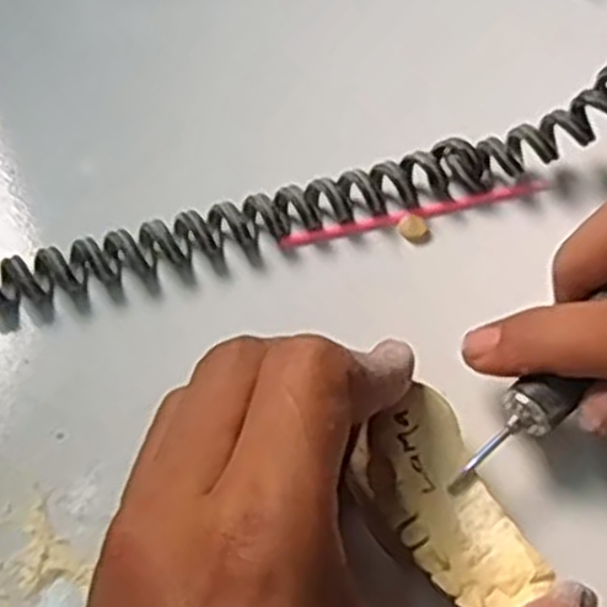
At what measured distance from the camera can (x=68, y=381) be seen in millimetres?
281

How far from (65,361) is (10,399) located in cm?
2.0

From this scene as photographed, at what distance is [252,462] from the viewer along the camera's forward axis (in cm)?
19.5

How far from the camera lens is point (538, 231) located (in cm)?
31.6

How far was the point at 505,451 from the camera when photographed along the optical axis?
27.5 cm

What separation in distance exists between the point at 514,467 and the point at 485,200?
94mm

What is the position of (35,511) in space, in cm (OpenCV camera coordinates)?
(-7.6, 5.9, 26.0)

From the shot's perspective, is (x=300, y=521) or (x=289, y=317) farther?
(x=289, y=317)

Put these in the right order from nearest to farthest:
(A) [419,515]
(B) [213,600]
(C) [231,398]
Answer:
(B) [213,600] → (C) [231,398] → (A) [419,515]

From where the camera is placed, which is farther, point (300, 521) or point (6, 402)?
point (6, 402)

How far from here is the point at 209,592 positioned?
0.591 feet

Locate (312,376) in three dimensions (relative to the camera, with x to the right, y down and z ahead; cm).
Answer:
(0.2, 1.7, 21.1)

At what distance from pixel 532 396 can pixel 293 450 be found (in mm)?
91

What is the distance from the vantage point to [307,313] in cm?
29.9

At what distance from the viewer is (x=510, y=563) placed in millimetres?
240

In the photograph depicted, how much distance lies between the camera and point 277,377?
0.212 m

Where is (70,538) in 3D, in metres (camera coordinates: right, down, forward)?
(-0.065, 0.066, 0.256)

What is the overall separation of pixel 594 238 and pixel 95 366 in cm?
15.0

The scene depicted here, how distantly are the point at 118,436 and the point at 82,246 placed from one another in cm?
6.3

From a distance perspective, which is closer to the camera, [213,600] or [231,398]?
[213,600]

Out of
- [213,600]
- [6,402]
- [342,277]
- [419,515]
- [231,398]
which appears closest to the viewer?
[213,600]

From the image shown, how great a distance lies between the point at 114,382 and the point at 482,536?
0.116m

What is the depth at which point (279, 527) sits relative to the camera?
18.5 centimetres
